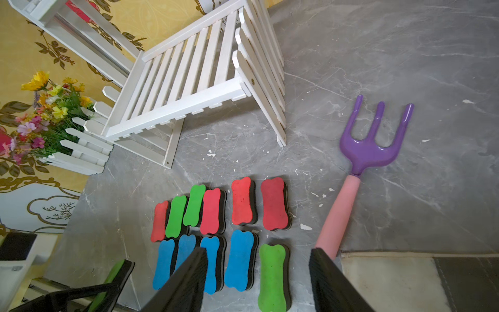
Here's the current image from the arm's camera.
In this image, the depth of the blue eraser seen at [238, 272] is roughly 24.0 cm.
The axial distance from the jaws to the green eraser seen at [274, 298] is 5.4 cm.
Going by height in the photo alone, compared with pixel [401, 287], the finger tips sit higher.
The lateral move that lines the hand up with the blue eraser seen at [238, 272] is 2.4 cm left.
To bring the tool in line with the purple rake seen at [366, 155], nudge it right.
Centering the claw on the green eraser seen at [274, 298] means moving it 2.3 cm right and 14.5 cm down.
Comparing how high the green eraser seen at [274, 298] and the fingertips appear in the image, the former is lower.
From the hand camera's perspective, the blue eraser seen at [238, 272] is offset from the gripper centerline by 15.1 cm down.
